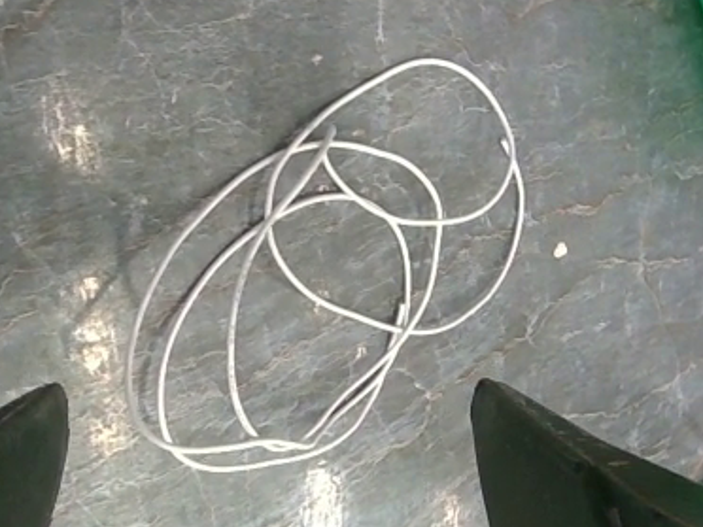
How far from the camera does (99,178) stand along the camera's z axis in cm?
18.3

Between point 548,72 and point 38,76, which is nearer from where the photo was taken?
point 38,76

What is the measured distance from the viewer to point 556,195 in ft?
0.947

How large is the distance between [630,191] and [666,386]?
0.381ft

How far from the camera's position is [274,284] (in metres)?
0.223

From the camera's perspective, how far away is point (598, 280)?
1.047 feet

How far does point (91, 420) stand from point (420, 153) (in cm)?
13.1

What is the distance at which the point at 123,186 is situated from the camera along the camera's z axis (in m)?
0.188

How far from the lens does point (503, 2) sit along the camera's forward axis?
0.248m

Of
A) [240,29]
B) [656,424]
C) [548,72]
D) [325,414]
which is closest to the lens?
[240,29]

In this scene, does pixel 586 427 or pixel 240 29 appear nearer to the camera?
pixel 240 29

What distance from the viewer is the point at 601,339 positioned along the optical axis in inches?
13.06

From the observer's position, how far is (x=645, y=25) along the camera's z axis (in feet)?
0.959

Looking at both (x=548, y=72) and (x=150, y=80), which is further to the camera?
(x=548, y=72)

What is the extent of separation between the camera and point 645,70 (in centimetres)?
30.0

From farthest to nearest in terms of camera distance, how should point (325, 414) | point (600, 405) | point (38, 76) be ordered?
point (600, 405)
point (325, 414)
point (38, 76)

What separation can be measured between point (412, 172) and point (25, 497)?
0.528 feet

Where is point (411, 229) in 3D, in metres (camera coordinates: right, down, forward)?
(0.019, -0.011, 0.249)

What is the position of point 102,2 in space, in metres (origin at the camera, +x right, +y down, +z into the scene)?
(-0.059, -0.062, 0.174)

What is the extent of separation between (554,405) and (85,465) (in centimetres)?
20.4

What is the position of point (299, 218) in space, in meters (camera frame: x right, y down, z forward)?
(-0.016, -0.013, 0.222)

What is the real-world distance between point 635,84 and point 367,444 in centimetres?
17.1

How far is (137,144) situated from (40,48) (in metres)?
0.032
